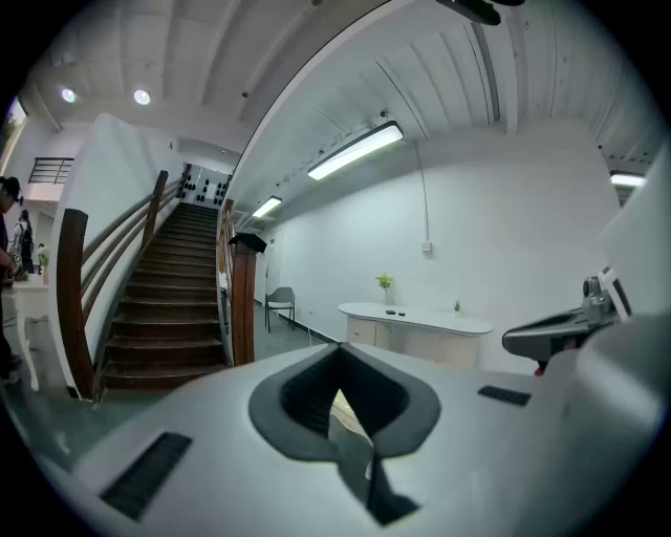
What depth does the camera see the dressing table at (415, 319) at? Round it.
3 feet
What depth does the camera see the surface at (402, 160) at? Round it.
5 feet
What depth does the camera see the surface at (235, 317) at? Round it.
4 feet
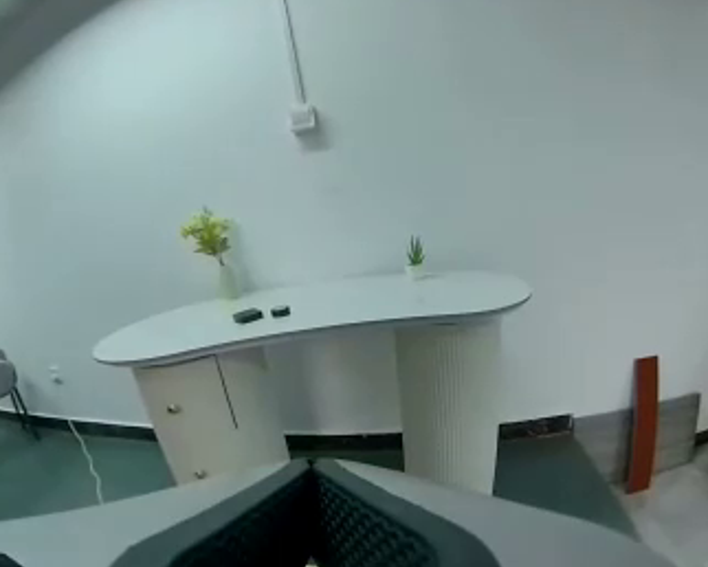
What depth does the camera see the surface at (20, 253) at? Round it.
4 feet
What depth does the camera see the surface at (240, 154) at? Round it.
4 feet
What depth does the camera see the surface at (40, 508) at? Round it.
3 feet
